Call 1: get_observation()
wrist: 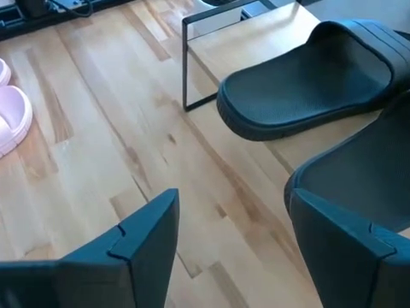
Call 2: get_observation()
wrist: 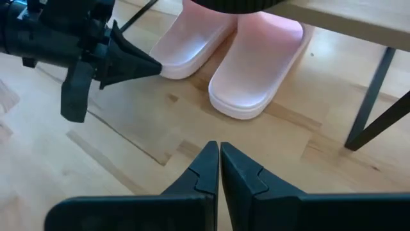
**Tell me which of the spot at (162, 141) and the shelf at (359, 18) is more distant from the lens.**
The spot at (162, 141)

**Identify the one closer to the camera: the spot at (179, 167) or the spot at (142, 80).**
The spot at (179, 167)

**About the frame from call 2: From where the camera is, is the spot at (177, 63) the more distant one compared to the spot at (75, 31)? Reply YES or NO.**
YES

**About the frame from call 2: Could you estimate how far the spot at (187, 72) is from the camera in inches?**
12.0 inches

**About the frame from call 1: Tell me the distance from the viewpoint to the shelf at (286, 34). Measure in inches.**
14.9 inches

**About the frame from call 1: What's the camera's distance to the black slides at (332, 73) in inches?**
12.2 inches

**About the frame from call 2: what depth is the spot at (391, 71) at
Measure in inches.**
10.4 inches

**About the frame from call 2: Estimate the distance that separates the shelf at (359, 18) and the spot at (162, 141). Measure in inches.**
8.9 inches

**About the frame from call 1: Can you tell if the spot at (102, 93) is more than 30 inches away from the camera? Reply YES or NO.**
NO

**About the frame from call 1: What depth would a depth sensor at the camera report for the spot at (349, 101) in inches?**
11.3 inches

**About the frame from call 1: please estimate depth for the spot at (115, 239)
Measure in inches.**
2.6 inches

